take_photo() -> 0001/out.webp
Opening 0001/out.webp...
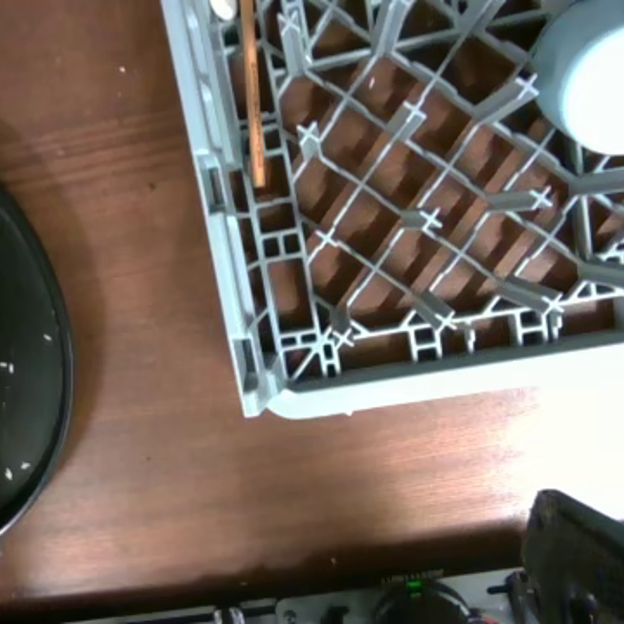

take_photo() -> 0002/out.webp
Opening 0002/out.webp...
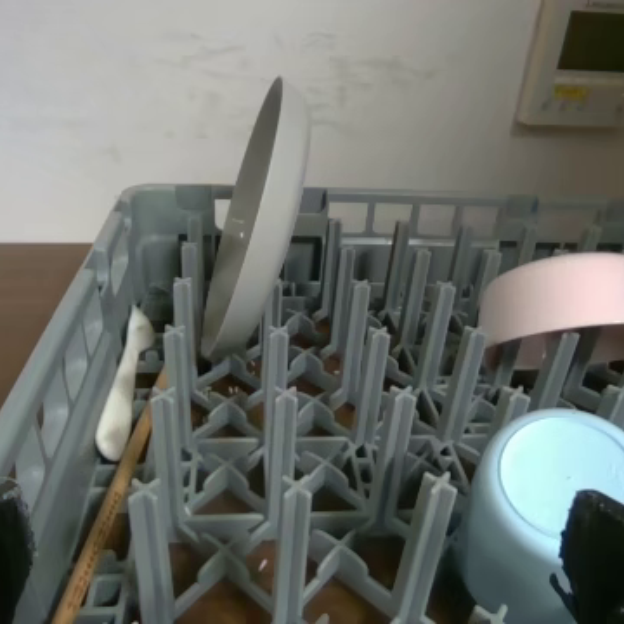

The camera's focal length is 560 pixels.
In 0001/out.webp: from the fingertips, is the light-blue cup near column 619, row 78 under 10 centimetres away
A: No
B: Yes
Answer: A
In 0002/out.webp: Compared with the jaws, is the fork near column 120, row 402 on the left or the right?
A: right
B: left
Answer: B
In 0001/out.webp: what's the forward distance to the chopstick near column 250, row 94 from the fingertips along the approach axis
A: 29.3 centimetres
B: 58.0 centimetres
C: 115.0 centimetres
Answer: A
